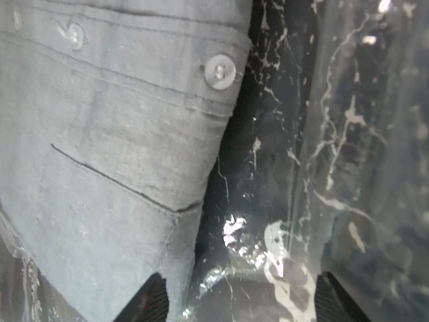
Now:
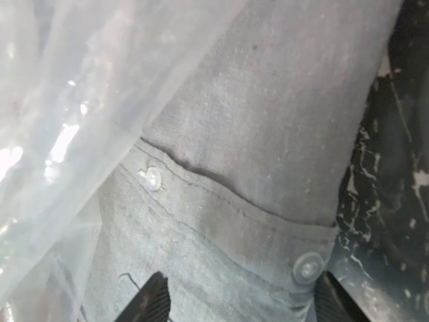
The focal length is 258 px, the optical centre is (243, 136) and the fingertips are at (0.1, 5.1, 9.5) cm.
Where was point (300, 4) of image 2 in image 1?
out of view
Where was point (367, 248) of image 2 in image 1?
[277, 76]
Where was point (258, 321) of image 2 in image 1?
[174, 135]
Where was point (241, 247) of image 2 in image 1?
[158, 64]
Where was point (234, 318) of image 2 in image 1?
[153, 141]
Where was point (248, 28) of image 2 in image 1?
out of view
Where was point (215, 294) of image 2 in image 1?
[136, 128]
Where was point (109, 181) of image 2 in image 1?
[30, 69]
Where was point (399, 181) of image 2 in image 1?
[302, 6]
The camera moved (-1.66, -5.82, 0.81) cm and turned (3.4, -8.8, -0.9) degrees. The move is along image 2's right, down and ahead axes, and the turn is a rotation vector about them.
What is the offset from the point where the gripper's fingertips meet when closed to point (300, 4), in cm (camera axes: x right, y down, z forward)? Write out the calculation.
In image 1: out of view, so can't triangulate
Estimated depth: about 9.2 cm
Right of the camera: about 2.1 cm
Down from the camera: about -4.4 cm
From the fingertips = (right, down, depth) - fingertips = (2.1, -4.4, 9.2) - (0.1, 5.1, 9.5) = (2.0, -9.5, -0.3) cm
Would closing now pinch that exact spot? no
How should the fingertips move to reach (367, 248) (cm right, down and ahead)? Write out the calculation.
In image 1: (277, 76)
Lens distortion: small, but non-square pixels can throw off triangulation
Estimated depth: about 10.1 cm
Right of the camera: about 4.9 cm
Down from the camera: about 4.1 cm
From the fingertips = (right, down, depth) - fingertips = (4.9, 4.1, 10.1) - (0.1, 5.1, 9.5) = (4.8, -1.0, 0.6) cm
Would closing now pinch that exact spot? maybe
